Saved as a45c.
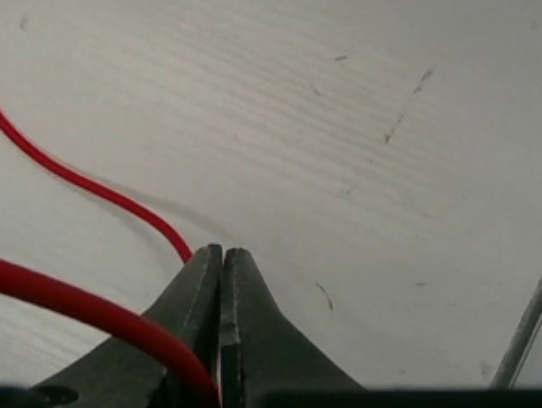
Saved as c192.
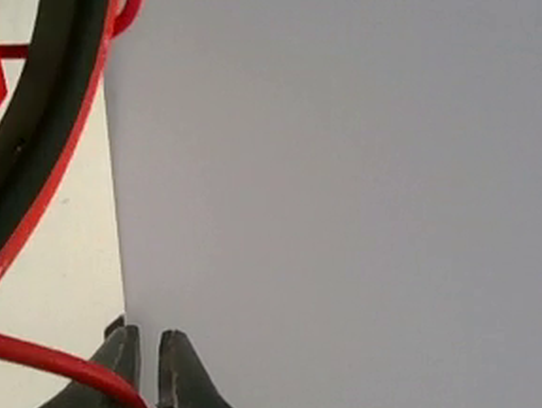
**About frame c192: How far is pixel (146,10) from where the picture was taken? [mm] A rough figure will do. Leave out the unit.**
597

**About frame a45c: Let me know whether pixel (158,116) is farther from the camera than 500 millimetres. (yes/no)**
no

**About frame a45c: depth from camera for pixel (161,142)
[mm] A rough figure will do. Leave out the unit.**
200

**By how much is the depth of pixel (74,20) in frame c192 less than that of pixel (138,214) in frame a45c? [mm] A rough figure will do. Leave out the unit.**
79

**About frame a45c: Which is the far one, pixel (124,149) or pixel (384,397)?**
pixel (124,149)

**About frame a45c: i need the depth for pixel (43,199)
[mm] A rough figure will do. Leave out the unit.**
199

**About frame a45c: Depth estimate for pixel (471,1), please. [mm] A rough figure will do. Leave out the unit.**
202

